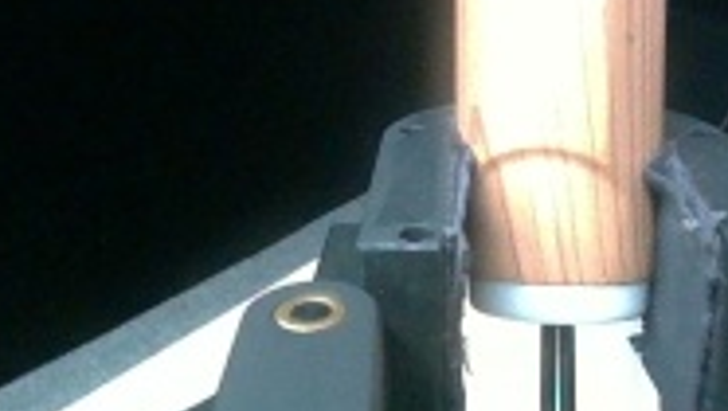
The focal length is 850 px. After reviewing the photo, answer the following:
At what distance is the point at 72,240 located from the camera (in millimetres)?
1124

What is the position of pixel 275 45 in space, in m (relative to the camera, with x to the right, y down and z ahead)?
(-0.118, -0.224, 1.188)

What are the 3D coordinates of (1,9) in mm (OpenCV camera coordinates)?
(-404, -223, 999)

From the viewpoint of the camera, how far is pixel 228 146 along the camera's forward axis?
1.20 meters

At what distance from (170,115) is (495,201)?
108.2cm

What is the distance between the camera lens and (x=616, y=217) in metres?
0.09

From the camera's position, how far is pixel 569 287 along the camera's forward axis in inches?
3.63

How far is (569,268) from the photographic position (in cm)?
9.2

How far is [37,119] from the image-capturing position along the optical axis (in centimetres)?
105.6

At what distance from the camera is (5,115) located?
1.04 meters

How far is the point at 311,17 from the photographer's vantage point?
1.21 metres

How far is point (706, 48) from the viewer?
159.6cm

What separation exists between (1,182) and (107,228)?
14.2 centimetres

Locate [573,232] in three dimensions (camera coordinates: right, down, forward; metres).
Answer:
(0.023, 0.003, 0.092)
